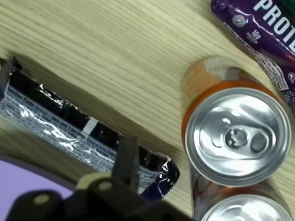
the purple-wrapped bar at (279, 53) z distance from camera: 24.0 cm
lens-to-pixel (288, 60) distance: 24.1 cm
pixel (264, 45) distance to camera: 24.0 cm
